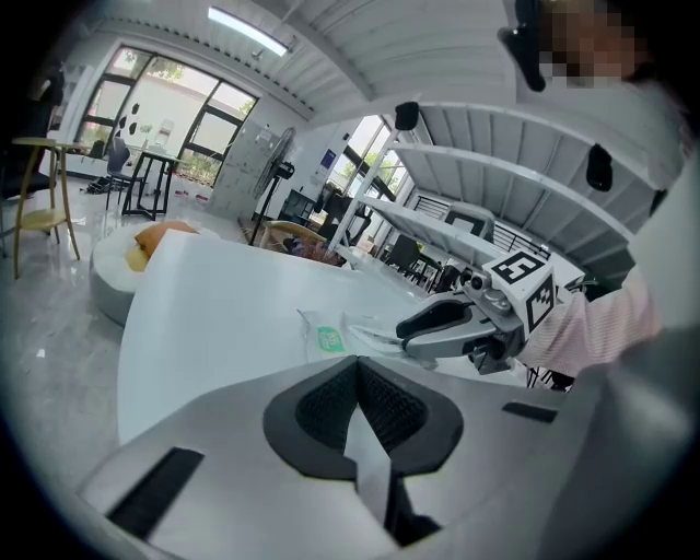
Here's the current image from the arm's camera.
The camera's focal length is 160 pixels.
Estimate the camera's range to the spot at (335, 178). In meters, please. 4.33 m
Does the spot at (235, 185) appear deeper in the image than the spot at (348, 209)? (yes/no) yes
What is the true 3D distance from the spot at (304, 217) to the spot at (464, 327)? In meters, please. 4.42 m
Work out whether the spot at (464, 327) or the spot at (272, 146) is the more distant one. the spot at (272, 146)
What distance separates the spot at (264, 139) from the camera? In meters, please. 2.31 m
